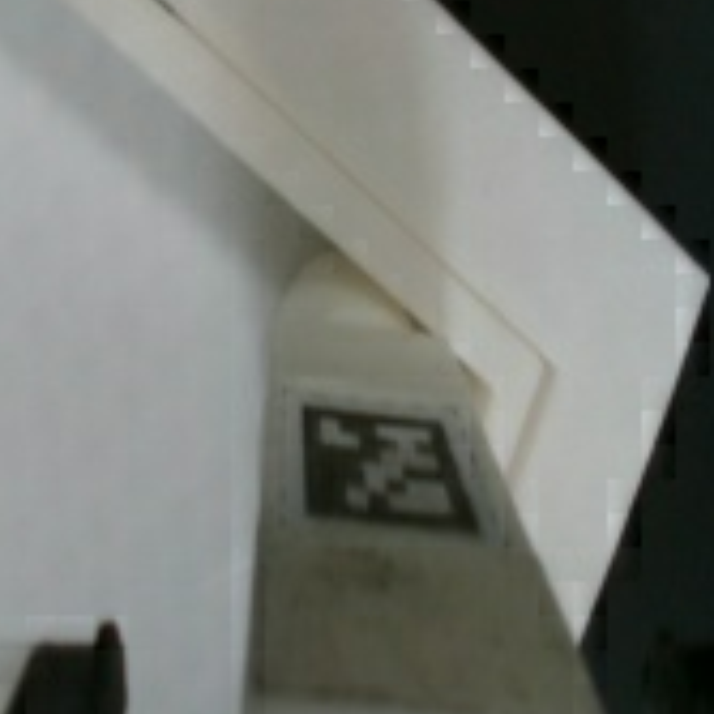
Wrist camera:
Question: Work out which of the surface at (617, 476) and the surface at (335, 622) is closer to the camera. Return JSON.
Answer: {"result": "surface at (335, 622)"}

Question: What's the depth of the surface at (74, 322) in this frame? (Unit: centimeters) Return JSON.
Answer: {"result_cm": 13.7}

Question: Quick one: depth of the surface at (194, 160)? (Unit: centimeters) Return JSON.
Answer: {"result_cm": 13.3}

